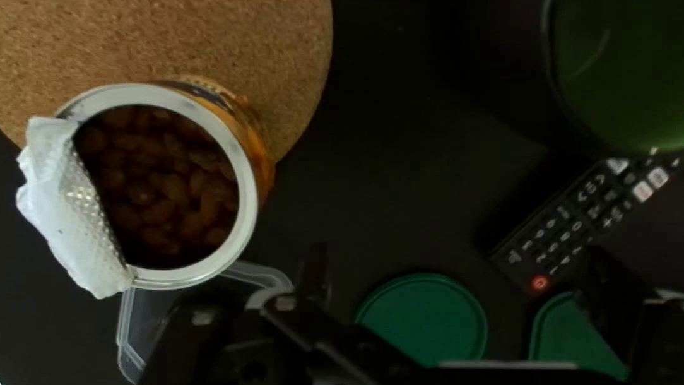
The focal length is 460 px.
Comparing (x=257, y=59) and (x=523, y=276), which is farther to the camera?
(x=523, y=276)

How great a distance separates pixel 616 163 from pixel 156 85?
0.226 metres

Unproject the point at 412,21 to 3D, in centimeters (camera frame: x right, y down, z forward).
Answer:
(3.6, -8.7, 23.8)

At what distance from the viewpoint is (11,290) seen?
0.932 feet

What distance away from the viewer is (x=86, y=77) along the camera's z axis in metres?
0.237

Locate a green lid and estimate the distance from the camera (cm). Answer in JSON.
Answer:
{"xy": [424, 317], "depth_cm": 29.3}

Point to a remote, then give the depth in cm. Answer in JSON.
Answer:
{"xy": [580, 222], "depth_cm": 24.9}

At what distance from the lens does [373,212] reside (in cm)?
27.1

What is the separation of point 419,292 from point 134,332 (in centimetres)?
16.7

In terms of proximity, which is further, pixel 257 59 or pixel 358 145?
pixel 358 145

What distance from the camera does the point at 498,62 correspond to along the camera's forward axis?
0.172 metres

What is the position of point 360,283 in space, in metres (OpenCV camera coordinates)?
(0.012, 0.057, 0.287)

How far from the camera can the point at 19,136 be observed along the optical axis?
24.6 centimetres

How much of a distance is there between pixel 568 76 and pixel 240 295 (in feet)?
0.639

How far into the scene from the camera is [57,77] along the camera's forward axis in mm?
237

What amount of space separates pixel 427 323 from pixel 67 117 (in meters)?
0.226

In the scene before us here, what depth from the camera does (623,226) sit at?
0.907 feet

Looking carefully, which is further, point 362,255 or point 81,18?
point 362,255

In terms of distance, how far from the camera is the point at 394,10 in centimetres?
23.6
